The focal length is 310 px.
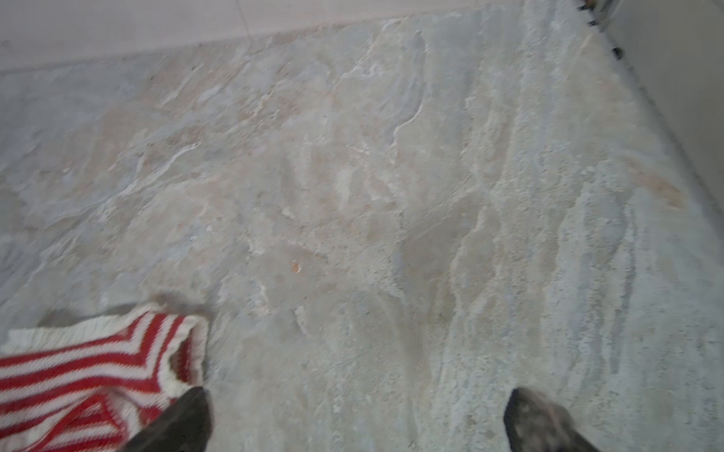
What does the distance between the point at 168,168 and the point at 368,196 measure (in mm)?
213

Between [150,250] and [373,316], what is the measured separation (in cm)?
21.1

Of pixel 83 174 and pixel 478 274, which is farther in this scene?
pixel 83 174

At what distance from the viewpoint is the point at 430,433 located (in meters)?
0.205

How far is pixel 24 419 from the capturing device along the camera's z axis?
22.3cm

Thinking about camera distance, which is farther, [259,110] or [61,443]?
[259,110]

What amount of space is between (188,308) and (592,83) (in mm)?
439

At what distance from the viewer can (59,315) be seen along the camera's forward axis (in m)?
0.256

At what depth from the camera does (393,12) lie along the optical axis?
401mm

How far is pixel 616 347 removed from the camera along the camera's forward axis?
221mm

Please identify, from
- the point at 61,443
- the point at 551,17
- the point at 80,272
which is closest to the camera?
the point at 61,443

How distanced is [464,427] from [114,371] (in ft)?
0.850

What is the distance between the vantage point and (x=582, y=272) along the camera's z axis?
9.62 inches

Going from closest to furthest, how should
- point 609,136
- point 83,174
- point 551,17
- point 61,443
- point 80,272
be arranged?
point 61,443
point 80,272
point 609,136
point 83,174
point 551,17

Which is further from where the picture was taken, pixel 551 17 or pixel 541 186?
pixel 551 17

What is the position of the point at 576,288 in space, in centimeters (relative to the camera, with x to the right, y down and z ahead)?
(16.4, 4.5, 23.9)

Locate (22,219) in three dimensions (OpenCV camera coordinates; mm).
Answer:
(-346, -7, 300)

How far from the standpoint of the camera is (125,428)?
0.709 feet

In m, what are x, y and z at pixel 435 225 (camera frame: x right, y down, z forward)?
(0.063, 0.001, 0.269)

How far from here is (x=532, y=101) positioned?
0.321 meters

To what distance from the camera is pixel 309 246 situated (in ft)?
0.878

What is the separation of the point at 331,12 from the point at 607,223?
387 millimetres

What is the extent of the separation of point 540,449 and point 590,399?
0.586ft
